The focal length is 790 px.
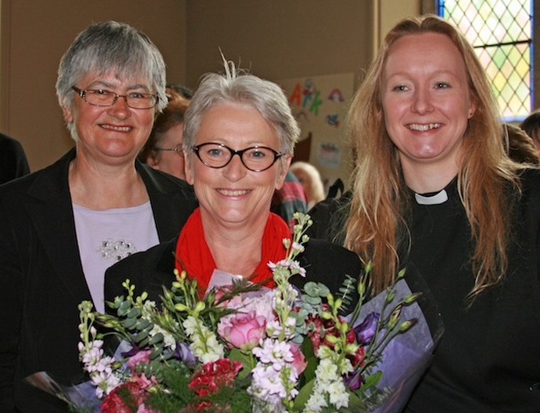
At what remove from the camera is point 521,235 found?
208 centimetres

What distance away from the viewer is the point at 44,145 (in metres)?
7.74

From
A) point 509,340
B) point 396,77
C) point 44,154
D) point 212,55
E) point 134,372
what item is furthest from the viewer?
point 212,55

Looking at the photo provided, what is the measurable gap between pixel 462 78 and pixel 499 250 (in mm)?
541

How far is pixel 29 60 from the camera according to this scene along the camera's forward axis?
758 cm

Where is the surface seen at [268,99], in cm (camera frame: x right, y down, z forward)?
(0, -30, 219)

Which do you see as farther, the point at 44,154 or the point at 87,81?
the point at 44,154

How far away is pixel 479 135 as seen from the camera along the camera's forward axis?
2.31 m

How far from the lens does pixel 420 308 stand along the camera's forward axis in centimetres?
152

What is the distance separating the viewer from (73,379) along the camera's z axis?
1.51 metres

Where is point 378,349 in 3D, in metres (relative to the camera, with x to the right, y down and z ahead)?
(0.20, 0.27, 1.49)

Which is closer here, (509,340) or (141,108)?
(509,340)

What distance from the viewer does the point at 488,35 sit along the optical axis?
818 cm

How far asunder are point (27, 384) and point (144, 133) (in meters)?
1.33

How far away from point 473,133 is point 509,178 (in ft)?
0.73

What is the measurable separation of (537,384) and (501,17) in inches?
268

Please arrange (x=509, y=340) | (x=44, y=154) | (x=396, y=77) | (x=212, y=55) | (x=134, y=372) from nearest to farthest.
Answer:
(x=134, y=372), (x=509, y=340), (x=396, y=77), (x=44, y=154), (x=212, y=55)

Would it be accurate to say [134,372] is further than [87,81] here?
No

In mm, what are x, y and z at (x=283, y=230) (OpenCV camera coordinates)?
(40, 69, 2317)

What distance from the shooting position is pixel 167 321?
142cm

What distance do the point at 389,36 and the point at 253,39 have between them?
6.65 m

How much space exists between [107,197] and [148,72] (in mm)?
436

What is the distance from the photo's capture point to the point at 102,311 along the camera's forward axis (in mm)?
2414
